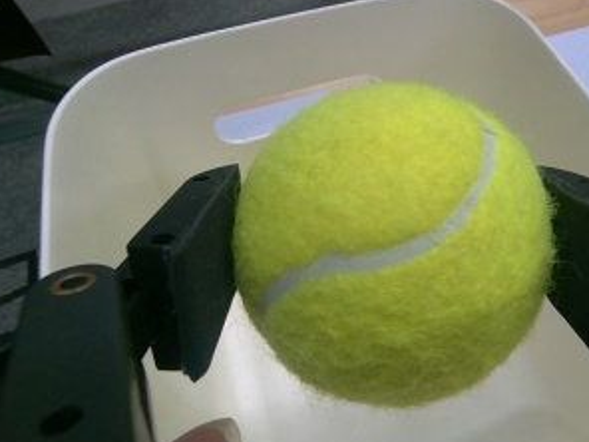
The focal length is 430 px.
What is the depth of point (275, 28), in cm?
17.0
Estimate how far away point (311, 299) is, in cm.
8.1
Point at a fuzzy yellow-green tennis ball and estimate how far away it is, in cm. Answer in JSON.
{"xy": [392, 239], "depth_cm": 7.6}
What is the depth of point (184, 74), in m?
0.17
